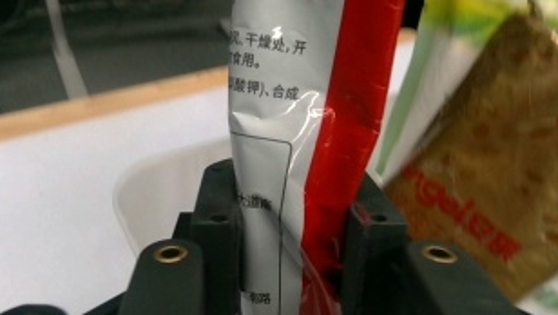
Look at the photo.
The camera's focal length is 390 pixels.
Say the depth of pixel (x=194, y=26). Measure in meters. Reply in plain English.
Approximately 1.896 m.
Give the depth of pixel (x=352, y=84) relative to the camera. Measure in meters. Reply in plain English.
It's about 0.075 m away.
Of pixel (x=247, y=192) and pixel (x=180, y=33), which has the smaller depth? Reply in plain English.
Pixel (x=247, y=192) is closer.
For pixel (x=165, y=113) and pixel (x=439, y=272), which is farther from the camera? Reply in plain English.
Pixel (x=165, y=113) is more distant.
